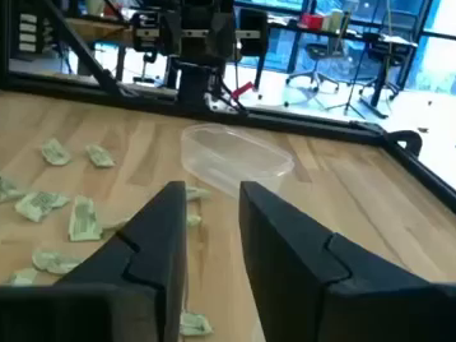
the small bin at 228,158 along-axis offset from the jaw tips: 404 mm
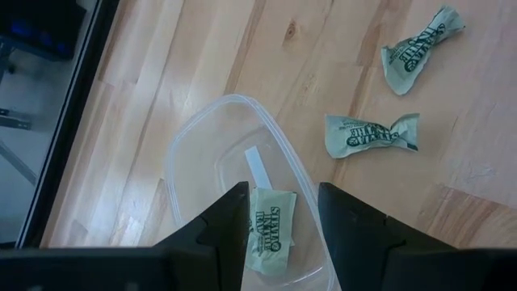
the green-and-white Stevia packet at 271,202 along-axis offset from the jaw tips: 69 mm
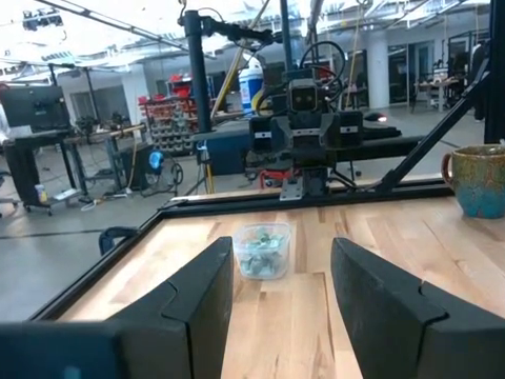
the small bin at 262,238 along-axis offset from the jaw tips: 329 mm
